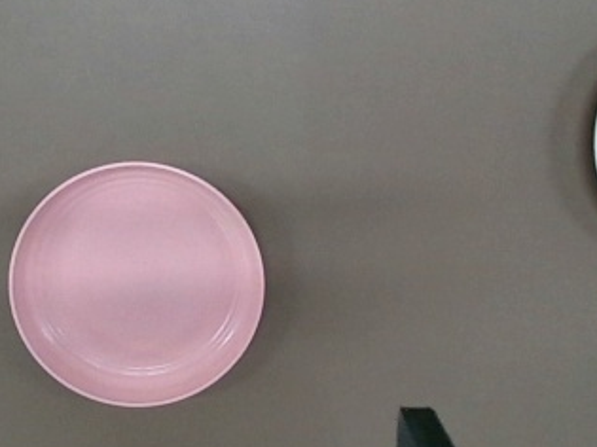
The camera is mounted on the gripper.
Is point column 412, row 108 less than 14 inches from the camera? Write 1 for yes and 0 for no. 0
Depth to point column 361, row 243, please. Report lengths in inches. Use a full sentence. Measured from the camera, point column 361, row 243 is 23.9 inches away.
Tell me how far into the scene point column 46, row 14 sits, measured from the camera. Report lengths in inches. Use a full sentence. Point column 46, row 14 sits 21.0 inches from the camera.
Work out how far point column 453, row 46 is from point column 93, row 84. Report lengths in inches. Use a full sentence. The distance of point column 453, row 46 from point column 93, row 84 is about 11.2 inches.
